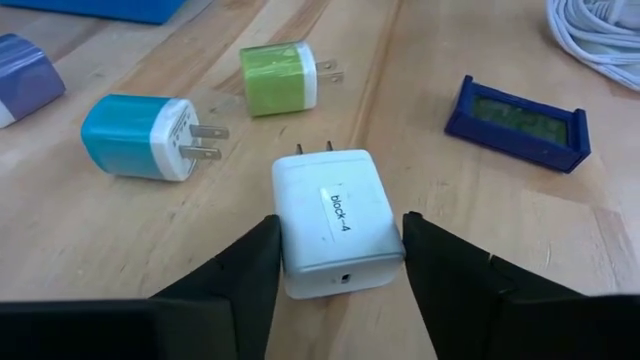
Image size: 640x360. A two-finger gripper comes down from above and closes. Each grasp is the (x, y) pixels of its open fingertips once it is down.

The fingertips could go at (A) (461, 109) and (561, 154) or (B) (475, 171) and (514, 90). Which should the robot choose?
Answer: B

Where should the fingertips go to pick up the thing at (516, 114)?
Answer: [[433, 108], [592, 164]]

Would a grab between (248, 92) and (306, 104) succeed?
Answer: No

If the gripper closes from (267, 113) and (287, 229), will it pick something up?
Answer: No

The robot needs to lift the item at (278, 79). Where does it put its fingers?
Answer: [[199, 98], [356, 91]]

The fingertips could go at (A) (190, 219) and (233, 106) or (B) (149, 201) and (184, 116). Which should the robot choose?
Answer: B

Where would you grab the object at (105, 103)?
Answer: [[122, 220], [193, 103]]

